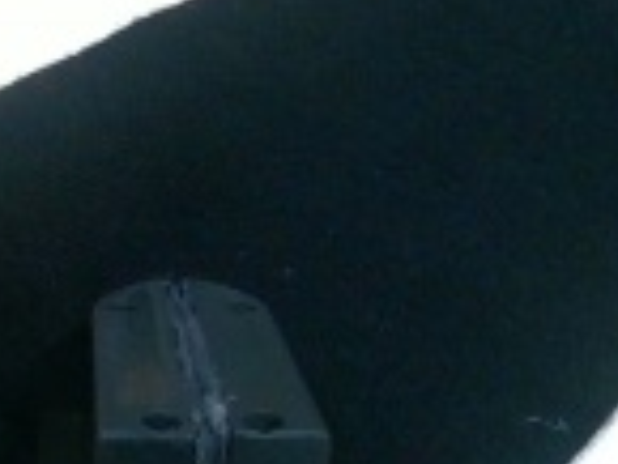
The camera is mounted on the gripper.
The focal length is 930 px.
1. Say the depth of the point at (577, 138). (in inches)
5.2 inches
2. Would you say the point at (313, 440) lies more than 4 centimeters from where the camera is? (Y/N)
Y
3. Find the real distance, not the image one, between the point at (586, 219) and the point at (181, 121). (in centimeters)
5.0 centimeters
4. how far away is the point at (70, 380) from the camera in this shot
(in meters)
0.090 meters
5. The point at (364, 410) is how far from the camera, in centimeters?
9.8 centimeters
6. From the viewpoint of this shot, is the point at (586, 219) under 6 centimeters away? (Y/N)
N
